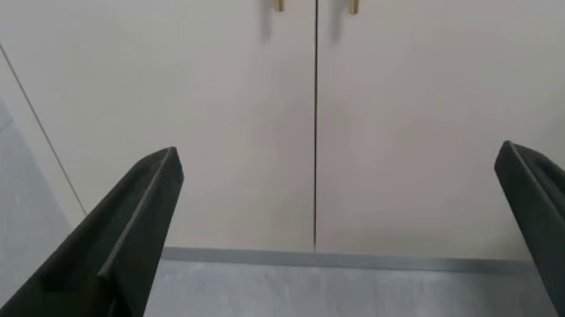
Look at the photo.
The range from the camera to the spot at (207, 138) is sixty-five centimetres.
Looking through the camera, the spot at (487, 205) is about sixty-nine centimetres away.
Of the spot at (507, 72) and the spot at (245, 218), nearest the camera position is the spot at (507, 72).
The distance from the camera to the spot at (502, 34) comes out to fifty centimetres.
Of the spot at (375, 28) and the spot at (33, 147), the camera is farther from the spot at (33, 147).
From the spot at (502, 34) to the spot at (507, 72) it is five centimetres.
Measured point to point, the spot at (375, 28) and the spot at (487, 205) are thirty-seven centimetres apart.
